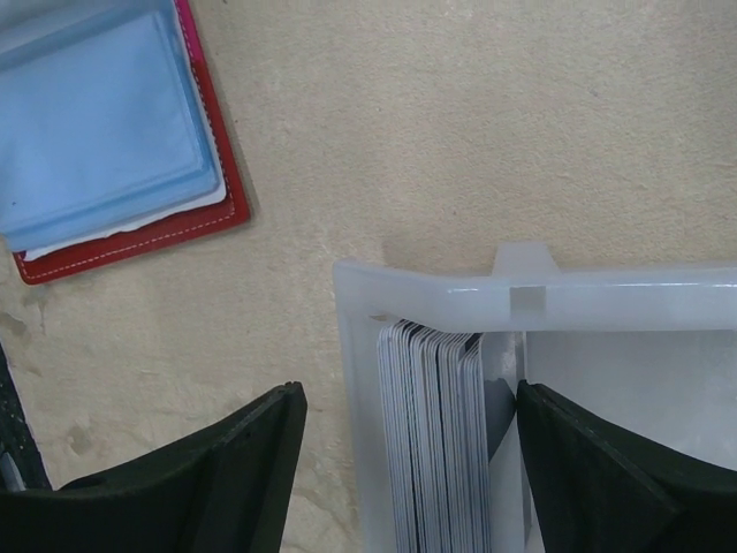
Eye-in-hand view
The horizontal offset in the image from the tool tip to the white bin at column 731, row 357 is 10.7 cm to the right.
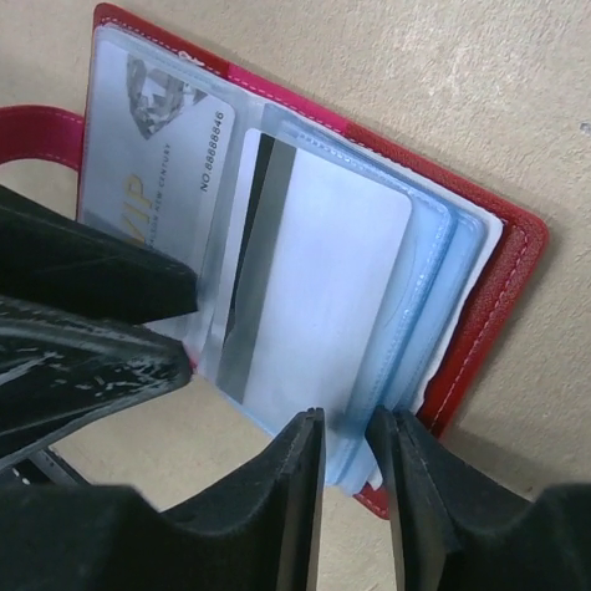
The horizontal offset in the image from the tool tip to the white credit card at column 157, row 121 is 6.2 cm to the left.
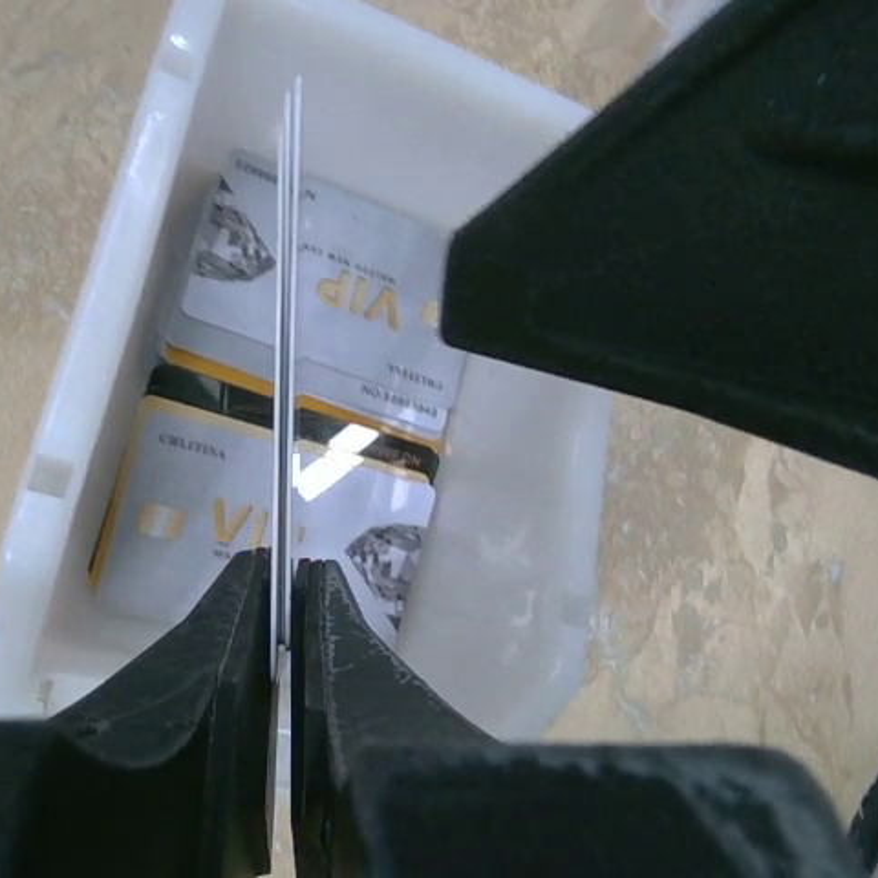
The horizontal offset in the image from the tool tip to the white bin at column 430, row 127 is 3.4 cm to the right.
